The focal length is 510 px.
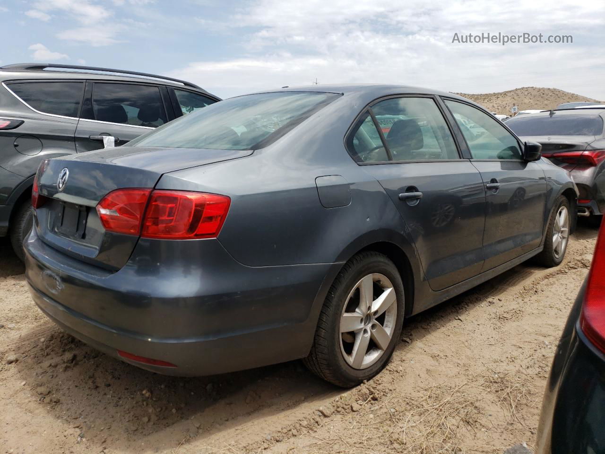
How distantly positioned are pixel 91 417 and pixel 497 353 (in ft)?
7.39

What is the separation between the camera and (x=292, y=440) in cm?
226

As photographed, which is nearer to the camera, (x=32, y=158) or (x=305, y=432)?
(x=305, y=432)

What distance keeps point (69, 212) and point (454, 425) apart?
203cm

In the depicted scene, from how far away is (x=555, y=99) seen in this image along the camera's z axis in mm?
59969

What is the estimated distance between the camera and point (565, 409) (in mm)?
1188

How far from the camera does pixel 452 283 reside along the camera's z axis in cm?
325

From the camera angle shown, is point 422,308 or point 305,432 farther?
point 422,308

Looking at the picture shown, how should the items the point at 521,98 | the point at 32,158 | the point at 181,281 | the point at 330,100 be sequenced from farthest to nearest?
1. the point at 521,98
2. the point at 32,158
3. the point at 330,100
4. the point at 181,281

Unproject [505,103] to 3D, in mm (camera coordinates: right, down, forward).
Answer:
(23077, -14017, 58219)

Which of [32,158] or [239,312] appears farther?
[32,158]

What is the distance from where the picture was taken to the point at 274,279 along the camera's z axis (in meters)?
2.16

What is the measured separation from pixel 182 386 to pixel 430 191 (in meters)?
1.73

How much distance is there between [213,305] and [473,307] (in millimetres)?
2418

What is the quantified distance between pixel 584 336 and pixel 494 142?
9.58 feet

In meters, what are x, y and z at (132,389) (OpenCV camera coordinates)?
(-0.87, 0.84, 2.64)

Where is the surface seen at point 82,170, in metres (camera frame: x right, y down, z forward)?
(-0.98, -0.25, 2.29)

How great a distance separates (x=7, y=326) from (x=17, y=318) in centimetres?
12

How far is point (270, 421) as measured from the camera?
2400 mm

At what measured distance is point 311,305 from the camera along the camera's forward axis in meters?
2.30

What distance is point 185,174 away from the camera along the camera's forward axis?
2.07 metres

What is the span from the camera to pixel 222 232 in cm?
203

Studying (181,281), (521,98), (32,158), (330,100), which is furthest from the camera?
(521,98)
